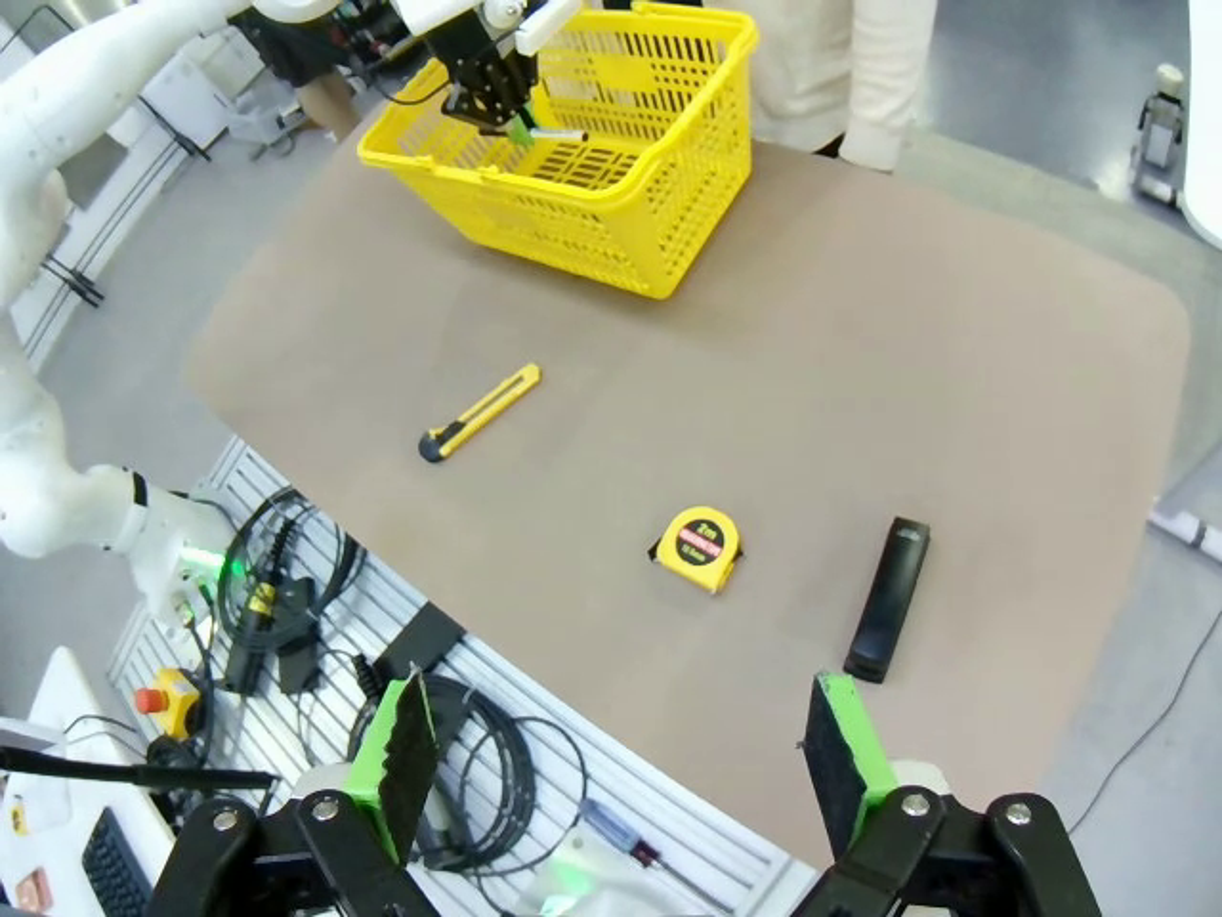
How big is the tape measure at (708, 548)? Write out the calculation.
Physical span ≈ 6.0 cm
Opposite edges: (668, 525), (733, 562)
Apparent span = √((733 - 668)² + (562 - 525)²) = 75 px
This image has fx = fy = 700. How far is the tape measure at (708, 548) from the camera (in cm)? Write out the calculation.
Depth = focal length · physical span / apparent span = 700 · 6.0 / 75 = 56.0 cm
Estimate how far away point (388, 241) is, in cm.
84.4
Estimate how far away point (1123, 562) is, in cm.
43.6
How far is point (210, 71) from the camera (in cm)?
305.7
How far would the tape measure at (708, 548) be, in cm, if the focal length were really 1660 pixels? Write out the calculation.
Depth = focal length · physical span / apparent span = 1660 · 6.0 / 75 = 132.8 cm
